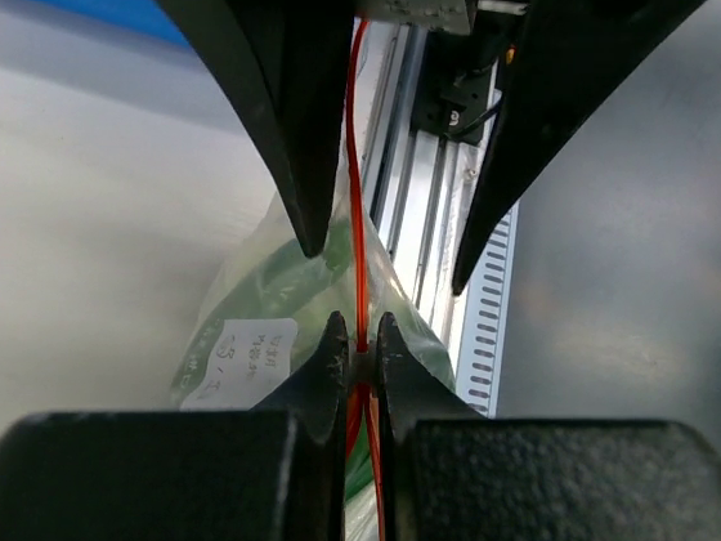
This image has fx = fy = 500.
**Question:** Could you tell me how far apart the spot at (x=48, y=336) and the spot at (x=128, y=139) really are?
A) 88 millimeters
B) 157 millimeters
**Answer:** B)

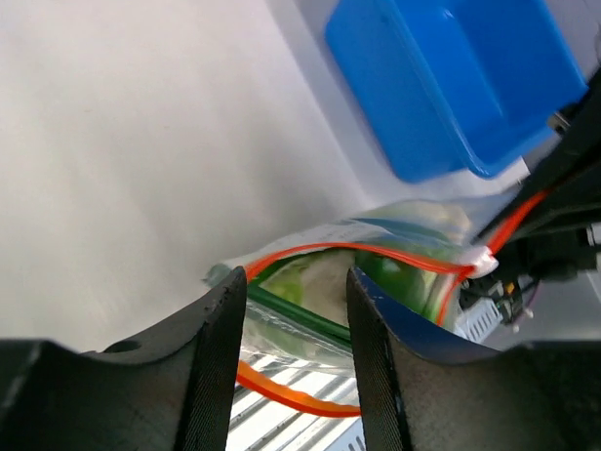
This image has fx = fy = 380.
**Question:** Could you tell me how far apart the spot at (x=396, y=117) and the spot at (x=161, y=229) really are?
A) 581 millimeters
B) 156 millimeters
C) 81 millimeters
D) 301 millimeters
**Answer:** D)

